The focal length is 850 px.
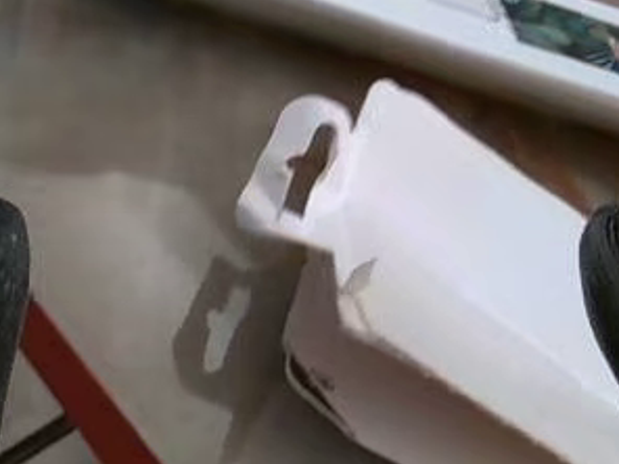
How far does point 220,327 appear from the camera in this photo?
15.6 centimetres

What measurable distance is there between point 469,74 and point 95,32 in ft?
0.327

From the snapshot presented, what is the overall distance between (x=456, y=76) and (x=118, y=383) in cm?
14.0

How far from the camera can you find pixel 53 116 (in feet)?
0.606

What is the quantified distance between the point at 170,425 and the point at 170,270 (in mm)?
36

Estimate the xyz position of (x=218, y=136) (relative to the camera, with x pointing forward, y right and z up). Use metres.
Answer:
(0.201, -0.022, 0.022)

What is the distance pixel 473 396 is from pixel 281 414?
0.105 feet

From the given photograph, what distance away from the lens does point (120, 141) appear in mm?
187

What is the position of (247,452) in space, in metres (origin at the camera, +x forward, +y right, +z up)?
(0.138, -0.010, -0.036)

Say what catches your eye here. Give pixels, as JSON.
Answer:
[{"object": "package", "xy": [471, 310]}]

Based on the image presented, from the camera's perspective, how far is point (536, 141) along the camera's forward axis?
25.8cm

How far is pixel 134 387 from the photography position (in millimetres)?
139

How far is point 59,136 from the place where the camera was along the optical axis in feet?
0.591

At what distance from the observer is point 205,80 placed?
0.710 ft

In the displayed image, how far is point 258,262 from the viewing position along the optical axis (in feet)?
0.571
